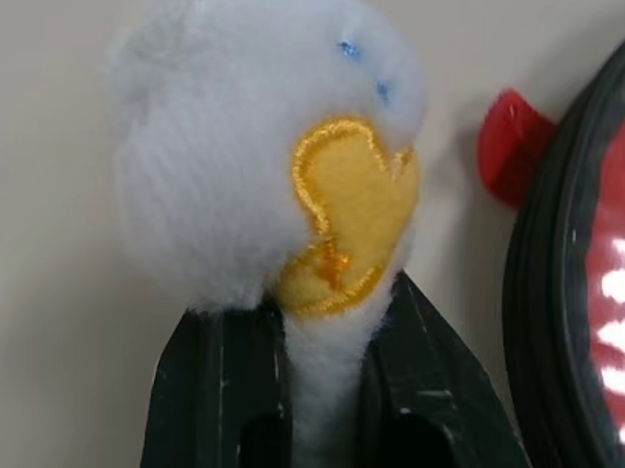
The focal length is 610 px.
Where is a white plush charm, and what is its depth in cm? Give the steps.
Pixel: (271, 97)
Opposite edges: (122, 213), (405, 235)
Span in pixels = √((405 − 122)² + (235 − 213)²) = 284 px
True span ≈ 3.3 cm
Depth = focal length × true span ÷ span in pixels = 610 × 3.3 ÷ 284 = 7.1 cm
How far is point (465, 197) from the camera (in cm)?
14.6
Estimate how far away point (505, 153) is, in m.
0.142
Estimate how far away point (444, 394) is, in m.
0.064
